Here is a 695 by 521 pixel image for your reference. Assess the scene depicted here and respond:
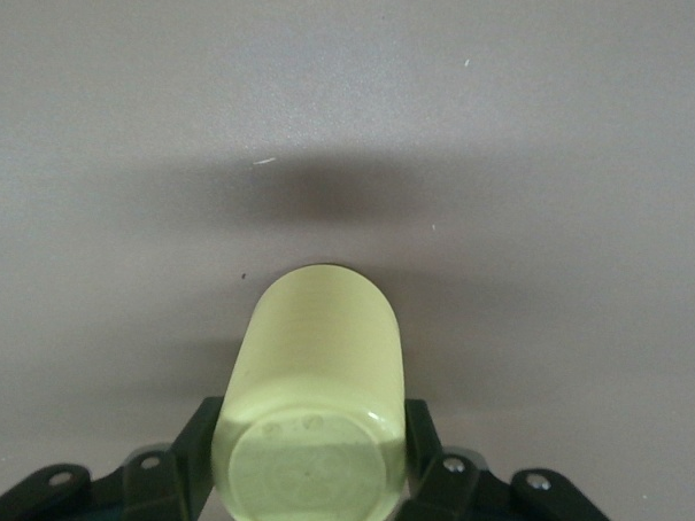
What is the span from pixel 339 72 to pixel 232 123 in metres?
0.050

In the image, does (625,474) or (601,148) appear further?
(625,474)

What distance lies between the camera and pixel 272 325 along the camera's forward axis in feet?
0.509

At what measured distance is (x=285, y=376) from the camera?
0.123 metres

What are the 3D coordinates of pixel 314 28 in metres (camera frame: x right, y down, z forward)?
(-0.014, -0.095, 0.179)

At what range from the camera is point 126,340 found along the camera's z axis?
208 mm

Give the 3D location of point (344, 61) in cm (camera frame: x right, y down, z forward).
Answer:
(-0.1, -8.2, 18.2)

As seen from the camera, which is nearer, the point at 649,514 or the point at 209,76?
the point at 209,76

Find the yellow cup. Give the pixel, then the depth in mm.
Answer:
(316,407), 117 mm

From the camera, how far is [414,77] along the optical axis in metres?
0.184

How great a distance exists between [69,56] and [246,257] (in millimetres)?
110

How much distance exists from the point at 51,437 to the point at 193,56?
195mm

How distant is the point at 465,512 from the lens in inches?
3.81

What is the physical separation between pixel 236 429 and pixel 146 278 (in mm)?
110

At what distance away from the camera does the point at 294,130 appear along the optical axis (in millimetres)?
188

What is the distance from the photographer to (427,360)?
0.211 meters

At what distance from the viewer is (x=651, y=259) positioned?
0.200 m

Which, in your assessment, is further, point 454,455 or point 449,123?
point 449,123
